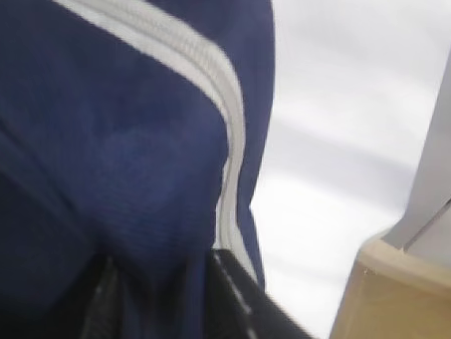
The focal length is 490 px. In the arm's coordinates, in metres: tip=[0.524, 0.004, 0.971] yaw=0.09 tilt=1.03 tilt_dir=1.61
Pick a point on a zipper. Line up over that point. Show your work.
Zipper: pixel (157, 34)
Where the gripper would land: (163, 284)
Error right in the image: about -0.005 m
Error up in the image: about 0.051 m
Image right, in the arm's axes = (cos(yaw), sin(yaw)) = (cos(0.09), sin(0.09)) = (0.996, 0.090)
Image up, in the arm's axes = (-sin(yaw), cos(yaw)) = (-0.090, 0.996)
Move = error right * image right + error up * image up = -0.005 * (0.996, 0.090) + 0.051 * (-0.090, 0.996) = (-0.010, 0.050) m
Target = tip + move = (0.524, 0.004) + (-0.010, 0.050) = (0.514, 0.054) m
Length of the move = sqrt((-0.010)^2 + 0.050^2) = 0.051 m
Lined up to begin with (within 0.02 m)? 0.051 >= 0.02, so no
